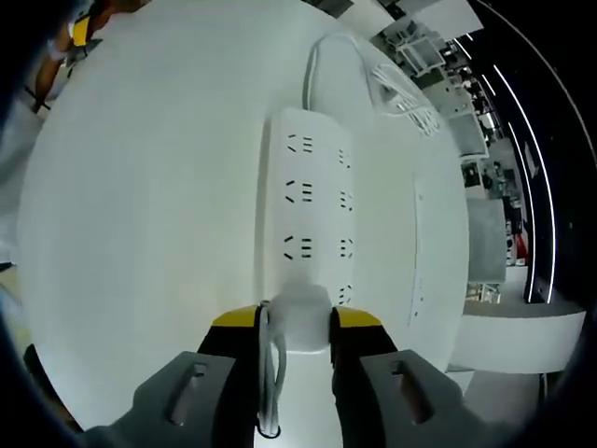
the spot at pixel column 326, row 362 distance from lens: 19.6 cm
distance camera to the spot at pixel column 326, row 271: 15.9 cm
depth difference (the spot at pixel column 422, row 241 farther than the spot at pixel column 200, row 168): 17.2 cm
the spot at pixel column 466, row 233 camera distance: 57.4 cm
